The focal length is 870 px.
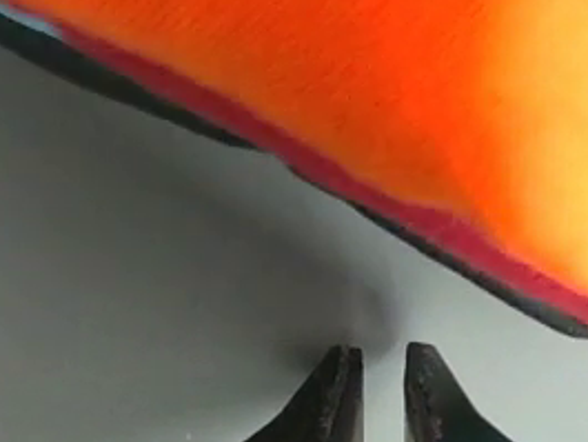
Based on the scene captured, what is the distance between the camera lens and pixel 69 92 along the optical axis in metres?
0.114

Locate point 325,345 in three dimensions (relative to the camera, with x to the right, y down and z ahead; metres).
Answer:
(0.005, 0.021, 0.145)

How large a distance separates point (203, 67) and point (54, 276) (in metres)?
0.062

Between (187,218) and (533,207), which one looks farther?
(187,218)

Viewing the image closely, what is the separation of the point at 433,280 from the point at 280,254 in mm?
31

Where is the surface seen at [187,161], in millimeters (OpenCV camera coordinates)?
(-15, -8, 124)

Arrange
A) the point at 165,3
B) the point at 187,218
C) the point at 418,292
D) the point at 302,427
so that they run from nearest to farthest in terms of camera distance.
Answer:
the point at 165,3, the point at 302,427, the point at 187,218, the point at 418,292

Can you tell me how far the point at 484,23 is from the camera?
67 millimetres

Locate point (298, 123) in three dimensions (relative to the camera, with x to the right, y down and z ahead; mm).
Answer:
(0, -8, 71)

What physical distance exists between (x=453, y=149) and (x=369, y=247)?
7.3 cm

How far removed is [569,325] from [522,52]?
0.291ft

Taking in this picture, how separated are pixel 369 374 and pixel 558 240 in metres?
0.079

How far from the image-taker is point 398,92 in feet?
0.224

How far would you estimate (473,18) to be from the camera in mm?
67

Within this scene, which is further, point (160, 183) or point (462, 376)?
point (462, 376)

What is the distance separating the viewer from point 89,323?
126mm

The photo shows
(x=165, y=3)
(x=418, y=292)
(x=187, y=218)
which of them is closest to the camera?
(x=165, y=3)

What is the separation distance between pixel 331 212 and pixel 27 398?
5.2cm

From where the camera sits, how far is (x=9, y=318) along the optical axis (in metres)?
0.121

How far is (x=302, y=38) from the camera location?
6.7cm

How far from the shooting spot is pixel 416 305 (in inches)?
5.92

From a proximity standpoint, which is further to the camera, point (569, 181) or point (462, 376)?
point (462, 376)

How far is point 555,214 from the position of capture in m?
0.075
